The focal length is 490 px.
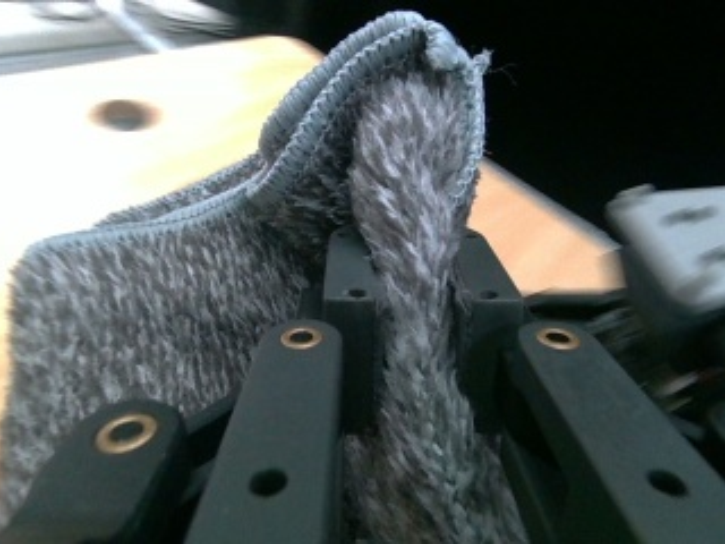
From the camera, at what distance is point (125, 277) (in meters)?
0.128

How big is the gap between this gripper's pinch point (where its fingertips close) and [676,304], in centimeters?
8.2

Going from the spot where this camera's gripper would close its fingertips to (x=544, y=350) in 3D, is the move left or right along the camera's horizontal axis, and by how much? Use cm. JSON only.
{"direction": "right", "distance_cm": 2.1}

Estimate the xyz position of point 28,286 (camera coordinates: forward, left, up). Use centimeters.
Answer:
(12.7, 8.5, -0.4)

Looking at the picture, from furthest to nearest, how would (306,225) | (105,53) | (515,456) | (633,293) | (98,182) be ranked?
(105,53) > (98,182) > (633,293) > (306,225) > (515,456)

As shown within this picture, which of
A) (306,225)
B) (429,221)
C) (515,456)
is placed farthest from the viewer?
(306,225)

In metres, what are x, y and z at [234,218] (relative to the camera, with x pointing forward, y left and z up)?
(0.128, 0.033, 0.014)

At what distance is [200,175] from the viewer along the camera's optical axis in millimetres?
381

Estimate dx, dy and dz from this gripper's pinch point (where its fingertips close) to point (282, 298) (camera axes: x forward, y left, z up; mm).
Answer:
(24, 28, -11)

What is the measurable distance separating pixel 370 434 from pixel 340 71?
0.072 metres

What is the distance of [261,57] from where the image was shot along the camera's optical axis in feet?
1.772

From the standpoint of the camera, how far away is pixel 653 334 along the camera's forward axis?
140 millimetres

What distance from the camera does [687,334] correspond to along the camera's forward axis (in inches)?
5.21

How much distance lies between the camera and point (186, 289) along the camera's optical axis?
12.8cm

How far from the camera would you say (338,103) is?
10.3cm

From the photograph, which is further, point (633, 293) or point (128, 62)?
point (128, 62)

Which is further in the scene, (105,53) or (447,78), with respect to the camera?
(105,53)

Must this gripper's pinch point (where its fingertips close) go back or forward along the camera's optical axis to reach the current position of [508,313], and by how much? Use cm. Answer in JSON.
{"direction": "back", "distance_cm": 2.3}

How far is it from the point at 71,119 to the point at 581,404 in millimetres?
440

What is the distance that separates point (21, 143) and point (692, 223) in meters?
0.414

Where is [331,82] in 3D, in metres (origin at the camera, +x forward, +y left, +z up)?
(0.101, 0.006, 0.039)

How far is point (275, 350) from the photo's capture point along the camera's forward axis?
74 millimetres

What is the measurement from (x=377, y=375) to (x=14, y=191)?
0.339 meters

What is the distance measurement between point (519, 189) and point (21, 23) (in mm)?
1914

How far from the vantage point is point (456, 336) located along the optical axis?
0.089 meters

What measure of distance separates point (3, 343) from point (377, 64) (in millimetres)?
255

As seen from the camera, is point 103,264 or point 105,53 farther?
point 105,53
